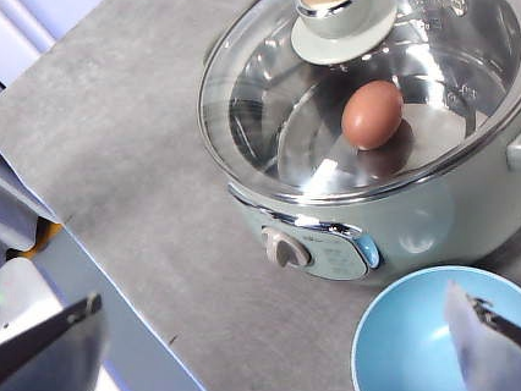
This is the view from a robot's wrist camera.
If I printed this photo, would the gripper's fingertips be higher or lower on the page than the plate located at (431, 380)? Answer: higher
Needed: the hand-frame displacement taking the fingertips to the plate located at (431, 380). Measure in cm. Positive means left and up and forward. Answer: [-9.9, -16.9, +18.2]
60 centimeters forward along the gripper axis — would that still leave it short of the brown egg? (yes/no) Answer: no
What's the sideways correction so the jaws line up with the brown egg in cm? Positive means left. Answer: -6.8
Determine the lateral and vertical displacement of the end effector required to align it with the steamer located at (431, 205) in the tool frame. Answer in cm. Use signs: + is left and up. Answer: [-8.8, -4.6]
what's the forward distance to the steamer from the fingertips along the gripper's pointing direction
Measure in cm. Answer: 18.4
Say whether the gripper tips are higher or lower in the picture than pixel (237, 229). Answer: lower
